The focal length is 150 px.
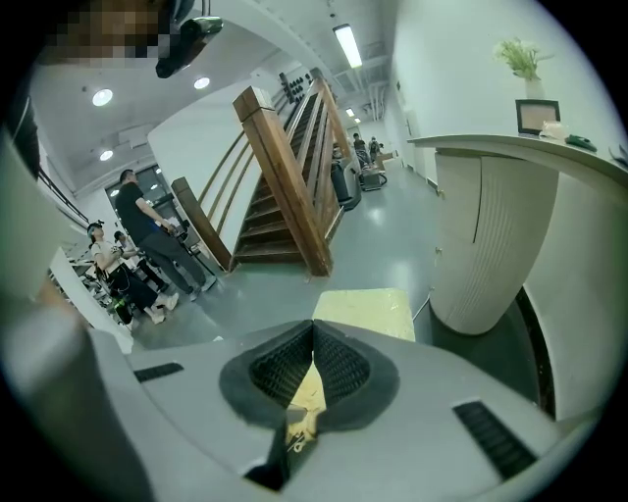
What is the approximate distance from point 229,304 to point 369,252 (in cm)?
132.5

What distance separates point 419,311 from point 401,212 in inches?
47.76

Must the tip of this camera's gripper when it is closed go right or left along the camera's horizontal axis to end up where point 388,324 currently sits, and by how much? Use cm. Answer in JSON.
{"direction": "right", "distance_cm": 16.3}

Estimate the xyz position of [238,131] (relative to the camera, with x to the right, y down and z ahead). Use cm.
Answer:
(-127.1, -193.6, 192.9)

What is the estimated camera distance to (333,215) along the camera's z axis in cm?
164.7

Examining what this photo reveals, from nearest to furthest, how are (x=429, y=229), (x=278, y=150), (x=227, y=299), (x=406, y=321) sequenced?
(x=406, y=321)
(x=278, y=150)
(x=429, y=229)
(x=227, y=299)

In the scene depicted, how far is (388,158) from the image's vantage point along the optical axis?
13.184 ft

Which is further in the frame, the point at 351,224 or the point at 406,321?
the point at 351,224

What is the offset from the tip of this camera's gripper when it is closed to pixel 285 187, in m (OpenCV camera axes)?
(-0.165, -0.394, 0.680)

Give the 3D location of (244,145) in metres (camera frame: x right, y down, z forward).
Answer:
(-1.169, -1.703, 2.032)

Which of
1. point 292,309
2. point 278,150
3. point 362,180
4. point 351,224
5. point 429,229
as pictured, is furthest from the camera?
point 362,180

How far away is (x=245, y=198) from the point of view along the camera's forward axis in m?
2.04

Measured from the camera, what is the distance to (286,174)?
0.74 m

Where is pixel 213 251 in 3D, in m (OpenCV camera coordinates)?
(-1.284, 0.032, 1.658)

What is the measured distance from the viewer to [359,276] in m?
1.00

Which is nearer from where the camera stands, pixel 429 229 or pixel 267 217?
pixel 429 229

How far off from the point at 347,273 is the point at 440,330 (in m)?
0.68

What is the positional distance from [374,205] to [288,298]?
1602mm

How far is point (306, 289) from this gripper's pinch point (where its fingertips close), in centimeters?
99.5

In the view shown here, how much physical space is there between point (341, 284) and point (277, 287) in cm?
54.6

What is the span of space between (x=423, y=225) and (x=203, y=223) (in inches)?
91.28

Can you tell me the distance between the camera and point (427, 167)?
185.5cm

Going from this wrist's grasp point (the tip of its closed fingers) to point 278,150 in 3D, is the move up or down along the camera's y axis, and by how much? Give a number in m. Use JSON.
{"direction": "up", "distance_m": 0.557}

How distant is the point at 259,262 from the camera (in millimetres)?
1609

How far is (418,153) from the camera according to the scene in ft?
6.93

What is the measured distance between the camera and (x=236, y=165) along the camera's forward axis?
75.71 inches
